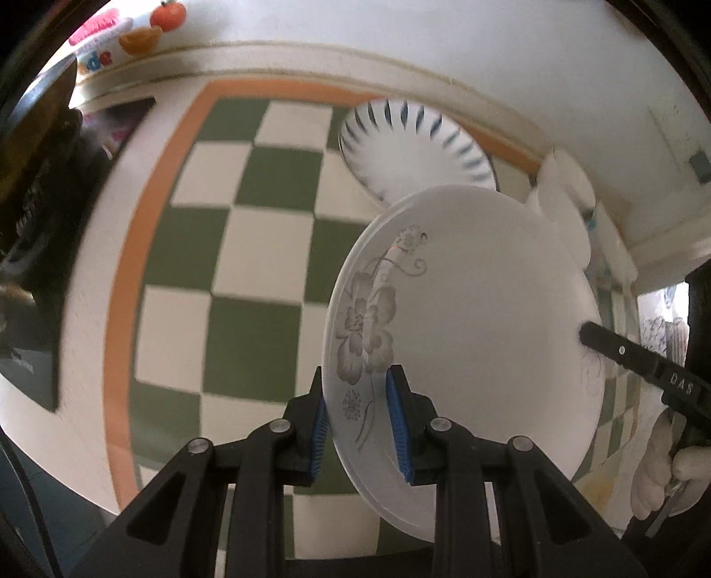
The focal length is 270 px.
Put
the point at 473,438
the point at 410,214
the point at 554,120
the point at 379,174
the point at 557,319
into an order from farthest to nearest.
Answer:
the point at 554,120, the point at 379,174, the point at 557,319, the point at 410,214, the point at 473,438

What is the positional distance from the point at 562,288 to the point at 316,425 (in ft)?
0.571

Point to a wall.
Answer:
(444, 45)

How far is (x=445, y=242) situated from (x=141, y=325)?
0.235m

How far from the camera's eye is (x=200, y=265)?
0.197m

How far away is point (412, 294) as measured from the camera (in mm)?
134

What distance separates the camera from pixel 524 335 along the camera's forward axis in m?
0.147

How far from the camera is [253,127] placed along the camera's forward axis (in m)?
0.234

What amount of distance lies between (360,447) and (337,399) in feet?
0.085

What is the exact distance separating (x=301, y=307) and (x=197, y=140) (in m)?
0.217

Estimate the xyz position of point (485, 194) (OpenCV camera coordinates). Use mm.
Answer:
(71, -60, 133)

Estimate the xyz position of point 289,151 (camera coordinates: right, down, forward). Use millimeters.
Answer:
(-69, -149, 237)

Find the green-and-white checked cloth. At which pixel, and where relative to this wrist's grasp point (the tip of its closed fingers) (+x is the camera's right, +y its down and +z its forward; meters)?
[249, 248], offset (-0.089, -0.078, 0.080)

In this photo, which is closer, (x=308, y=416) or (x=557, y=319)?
(x=308, y=416)

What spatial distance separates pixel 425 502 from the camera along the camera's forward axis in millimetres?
105

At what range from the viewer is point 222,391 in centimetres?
18.3

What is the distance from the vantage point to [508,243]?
5.78 inches

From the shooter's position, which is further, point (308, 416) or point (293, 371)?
point (293, 371)

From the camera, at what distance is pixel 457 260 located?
142 millimetres
